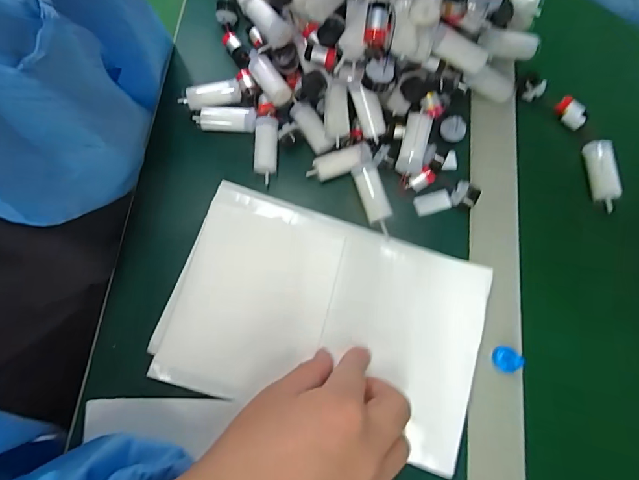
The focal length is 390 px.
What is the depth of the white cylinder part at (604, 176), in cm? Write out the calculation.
Edges: (593, 140), (610, 213)
Physical size ≈ 6.5 cm
Apparent size = √((610 - 593)² + (213 - 140)²) = 75 px
Distance from the camera = focal length × physical size / apparent size = 390 × 6.5 / 75 = 33.8 cm
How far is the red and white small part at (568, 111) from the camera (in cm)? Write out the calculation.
Edges: (559, 101), (584, 125)
Physical size ≈ 3.1 cm
Apparent size = √((584 - 559)² + (125 - 101)²) = 35 px
Distance from the camera = focal length × physical size / apparent size = 390 × 3.1 / 35 = 34.5 cm
